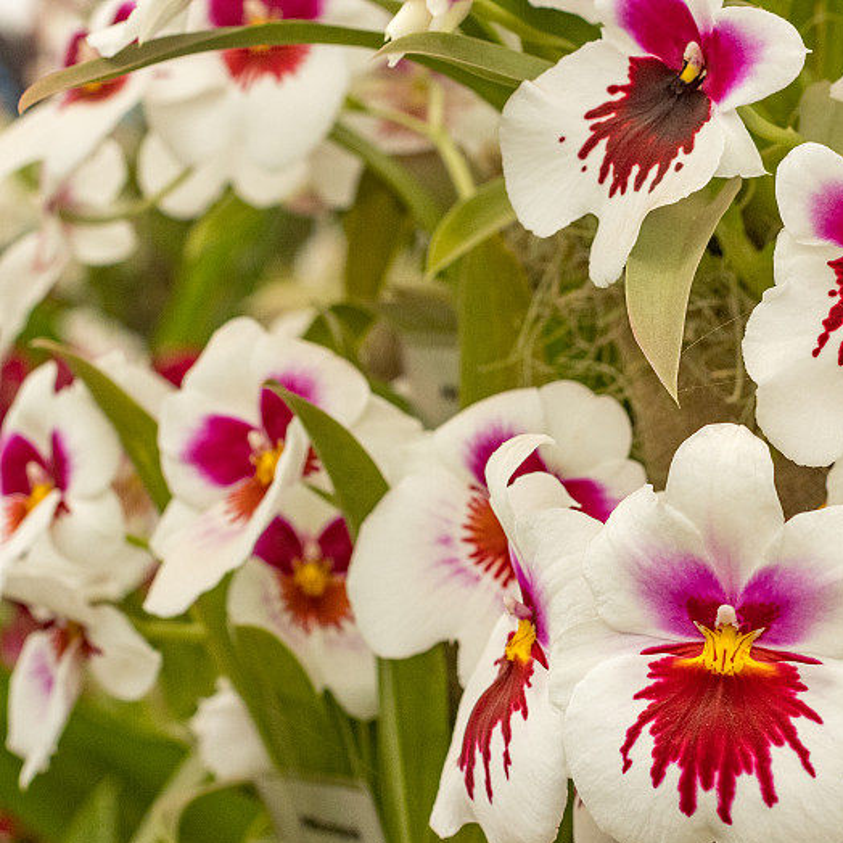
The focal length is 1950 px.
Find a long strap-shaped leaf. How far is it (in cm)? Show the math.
Pixel: (195, 47)
Opposite edges: (24, 92), (378, 34)
Size in pixels = √((378 - 24)² + (92 - 34)²) = 359 px
Real size ≈ 8.1 cm
Depth = focal length · real size / size in pixels = 1950 · 8.1 / 359 = 44.0 cm
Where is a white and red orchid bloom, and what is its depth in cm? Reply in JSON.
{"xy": [739, 666], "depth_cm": 38.6}
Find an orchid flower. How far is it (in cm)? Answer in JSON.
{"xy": [517, 684], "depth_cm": 41.3}
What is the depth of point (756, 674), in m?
0.386
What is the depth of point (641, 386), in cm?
48.6
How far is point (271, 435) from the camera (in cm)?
50.4
